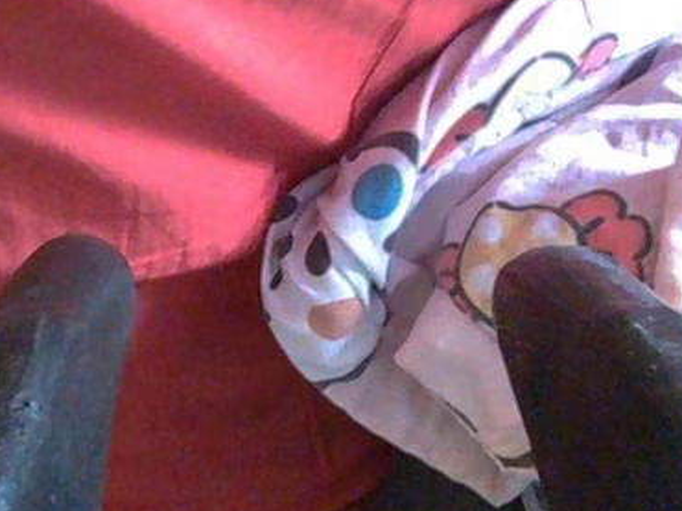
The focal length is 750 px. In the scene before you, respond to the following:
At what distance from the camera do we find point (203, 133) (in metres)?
0.29

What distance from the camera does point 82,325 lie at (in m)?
0.07

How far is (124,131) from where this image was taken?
249 millimetres

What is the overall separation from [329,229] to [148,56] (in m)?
0.18

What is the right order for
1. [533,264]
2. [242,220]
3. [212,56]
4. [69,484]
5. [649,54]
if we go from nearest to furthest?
1. [69,484]
2. [533,264]
3. [212,56]
4. [242,220]
5. [649,54]

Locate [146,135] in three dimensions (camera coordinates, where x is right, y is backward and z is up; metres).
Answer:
(-0.070, -0.259, 0.043)

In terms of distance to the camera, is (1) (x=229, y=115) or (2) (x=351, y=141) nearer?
(1) (x=229, y=115)

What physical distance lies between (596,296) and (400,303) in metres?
0.32

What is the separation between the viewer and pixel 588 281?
9.1 cm

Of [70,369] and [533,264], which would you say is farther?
[533,264]

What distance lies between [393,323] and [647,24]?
8.74 inches

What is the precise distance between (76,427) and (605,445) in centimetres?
5.4

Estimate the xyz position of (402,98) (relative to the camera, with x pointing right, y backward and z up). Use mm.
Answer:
(31, -392, 82)

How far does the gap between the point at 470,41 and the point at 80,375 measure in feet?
1.21

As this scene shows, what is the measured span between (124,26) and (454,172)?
0.761ft

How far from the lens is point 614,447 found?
0.256 feet

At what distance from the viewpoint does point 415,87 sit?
1.293ft

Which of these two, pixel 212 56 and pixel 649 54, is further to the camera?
pixel 649 54

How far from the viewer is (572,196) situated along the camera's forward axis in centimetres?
38.3

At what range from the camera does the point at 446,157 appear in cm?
39.4

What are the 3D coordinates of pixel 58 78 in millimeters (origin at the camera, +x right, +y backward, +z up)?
(-81, -204, 51)

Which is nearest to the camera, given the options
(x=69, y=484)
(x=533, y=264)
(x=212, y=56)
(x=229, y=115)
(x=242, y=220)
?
(x=69, y=484)

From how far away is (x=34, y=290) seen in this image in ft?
0.26
